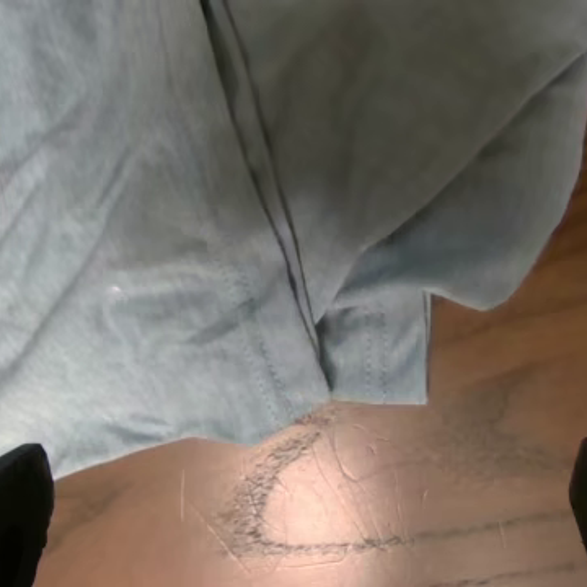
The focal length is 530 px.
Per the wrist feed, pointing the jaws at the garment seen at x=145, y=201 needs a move up.
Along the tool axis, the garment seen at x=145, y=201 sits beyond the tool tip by 11.4 cm.
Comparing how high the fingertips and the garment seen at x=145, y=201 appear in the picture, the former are lower.
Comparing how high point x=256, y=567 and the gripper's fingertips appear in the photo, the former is lower.
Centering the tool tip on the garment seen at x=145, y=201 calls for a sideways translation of 5.9 cm left.
